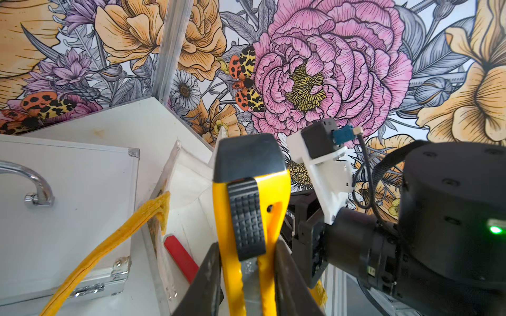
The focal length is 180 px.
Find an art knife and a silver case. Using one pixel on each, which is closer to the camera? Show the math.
Art knife: at (252, 208), depth ≈ 6.8 cm
Silver case: at (68, 191), depth ≈ 20.6 cm
Comparison: 6.8 < 20.6
Answer: art knife
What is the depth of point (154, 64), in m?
0.549
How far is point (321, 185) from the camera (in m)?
0.181
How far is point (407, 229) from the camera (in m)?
0.124
